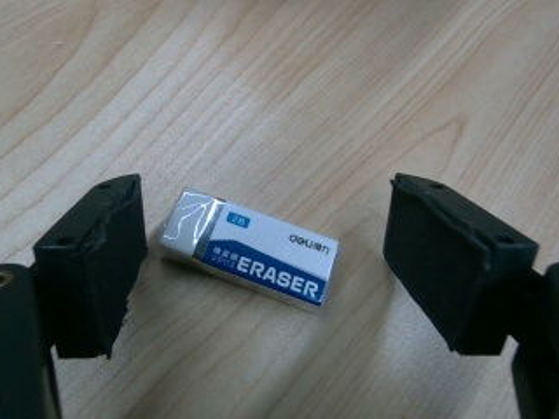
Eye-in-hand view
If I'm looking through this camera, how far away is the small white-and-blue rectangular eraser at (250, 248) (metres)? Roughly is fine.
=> roughly 0.09 metres
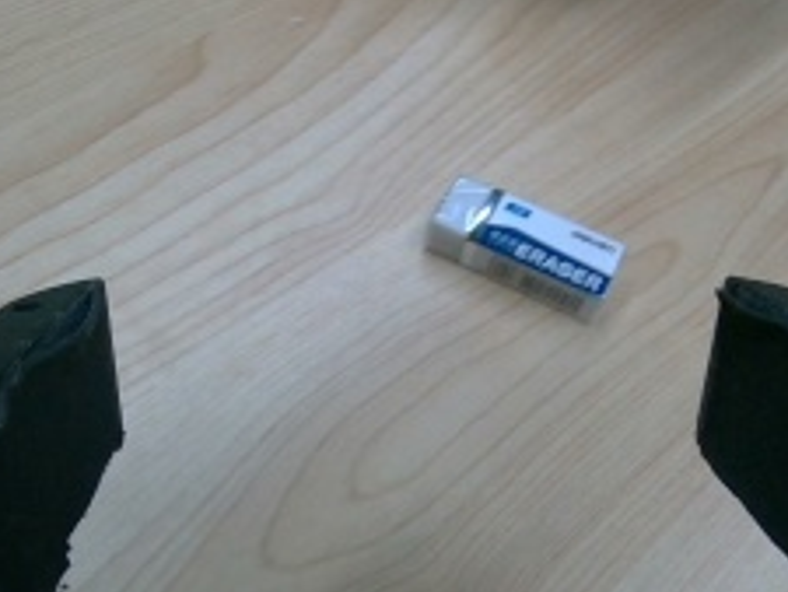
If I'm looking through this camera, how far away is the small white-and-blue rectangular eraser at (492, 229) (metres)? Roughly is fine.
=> roughly 0.18 metres
